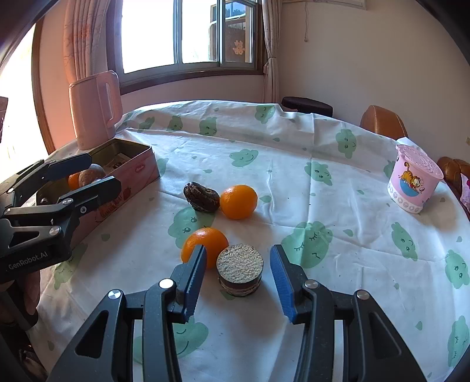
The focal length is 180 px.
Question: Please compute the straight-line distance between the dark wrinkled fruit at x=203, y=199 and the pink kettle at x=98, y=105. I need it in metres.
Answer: 0.460 metres

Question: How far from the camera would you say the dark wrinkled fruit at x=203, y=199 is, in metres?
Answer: 0.183 metres

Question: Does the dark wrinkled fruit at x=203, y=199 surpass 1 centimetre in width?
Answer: yes

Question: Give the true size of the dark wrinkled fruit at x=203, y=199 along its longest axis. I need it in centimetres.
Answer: 4.1 centimetres

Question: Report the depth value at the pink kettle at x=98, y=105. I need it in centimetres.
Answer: 33.2 centimetres

